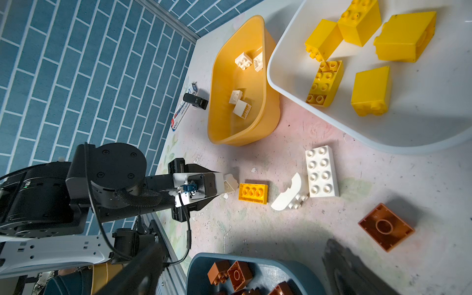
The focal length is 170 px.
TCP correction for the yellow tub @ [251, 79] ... 33 mm right, 58 mm up
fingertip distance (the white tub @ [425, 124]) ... 228 mm
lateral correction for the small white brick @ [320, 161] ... right
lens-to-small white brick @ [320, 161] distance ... 225 mm
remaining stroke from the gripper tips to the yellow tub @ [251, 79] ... 372 mm
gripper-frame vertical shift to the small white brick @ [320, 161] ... 22 mm down
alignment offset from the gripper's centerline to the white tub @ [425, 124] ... 199 mm right, 35 mm up
